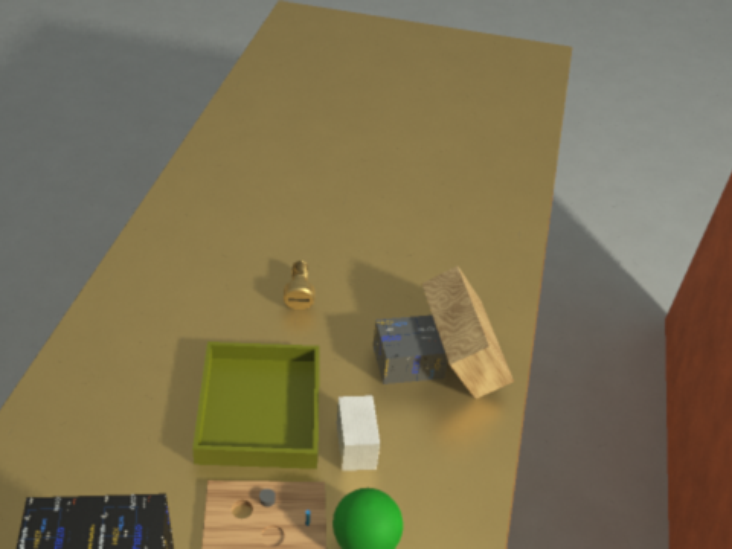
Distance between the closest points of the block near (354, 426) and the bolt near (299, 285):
6.7 in
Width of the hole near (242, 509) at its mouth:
0.8 in
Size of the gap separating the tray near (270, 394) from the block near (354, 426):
0.8 in
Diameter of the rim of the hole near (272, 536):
0.9 in
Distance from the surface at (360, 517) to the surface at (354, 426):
4.6 in
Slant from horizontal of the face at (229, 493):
1 deg
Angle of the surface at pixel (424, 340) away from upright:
90 deg
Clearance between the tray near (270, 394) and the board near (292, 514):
0.8 in
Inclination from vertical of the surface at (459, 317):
58 deg
